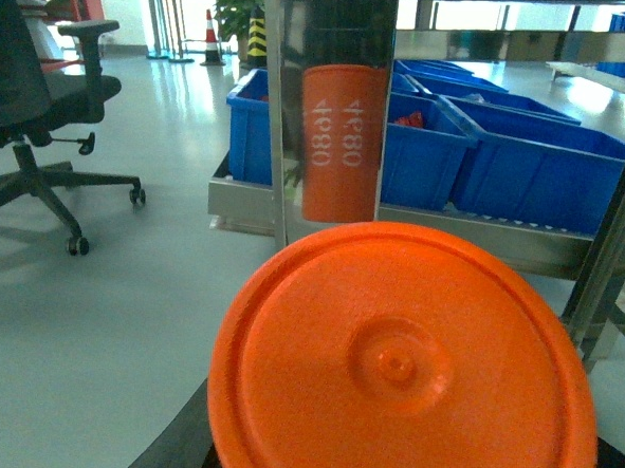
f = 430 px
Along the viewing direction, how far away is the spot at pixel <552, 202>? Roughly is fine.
roughly 89 centimeters
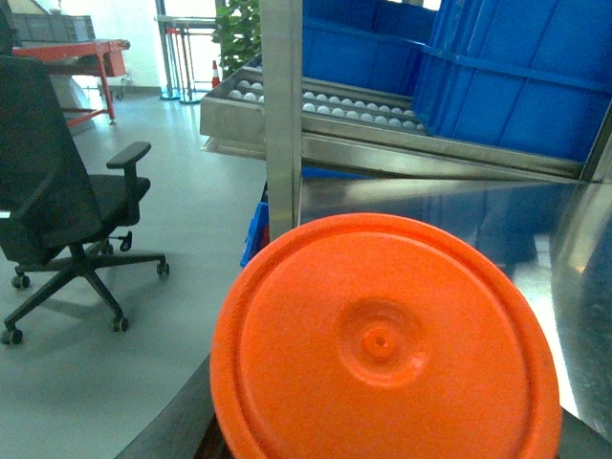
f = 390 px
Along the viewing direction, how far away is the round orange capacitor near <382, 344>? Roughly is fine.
roughly 7 centimeters
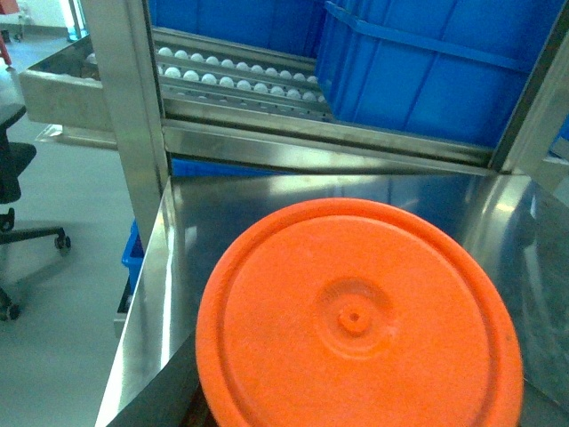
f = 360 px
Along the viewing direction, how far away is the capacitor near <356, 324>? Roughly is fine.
roughly 6 centimeters
